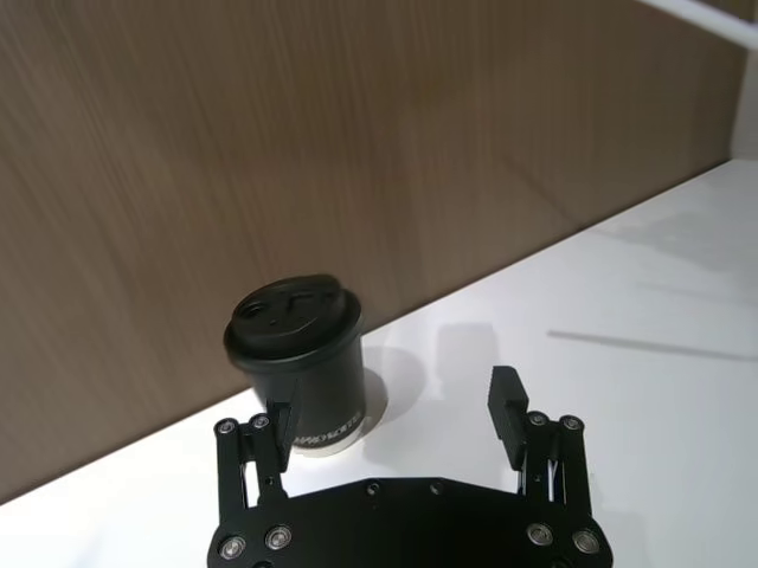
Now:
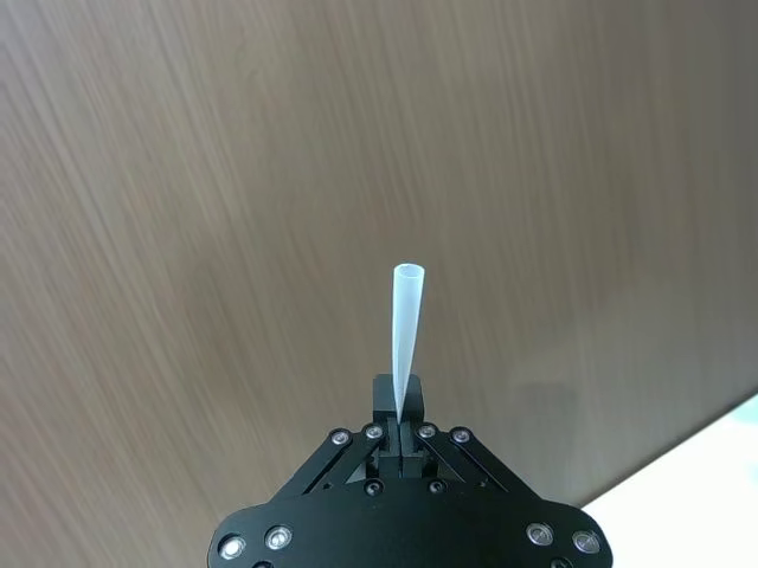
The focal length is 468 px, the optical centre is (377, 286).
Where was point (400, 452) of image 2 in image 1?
moved
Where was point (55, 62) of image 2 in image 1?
out of view
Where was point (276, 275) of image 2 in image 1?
out of view
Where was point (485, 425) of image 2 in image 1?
[405, 155]
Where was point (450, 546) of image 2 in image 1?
on the gripper
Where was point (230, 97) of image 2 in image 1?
out of view
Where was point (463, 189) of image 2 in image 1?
out of view
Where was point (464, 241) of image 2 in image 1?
out of view
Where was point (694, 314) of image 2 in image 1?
[639, 78]
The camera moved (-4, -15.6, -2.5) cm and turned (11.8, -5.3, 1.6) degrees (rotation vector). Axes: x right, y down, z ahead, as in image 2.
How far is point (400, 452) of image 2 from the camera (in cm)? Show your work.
Same point in image 1: it moved, so can't triangulate
Depth by eye ~ 15.7 cm
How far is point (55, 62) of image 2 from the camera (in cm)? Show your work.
Same point in image 1: out of view, so can't triangulate
Depth by eye ~ 24.9 cm
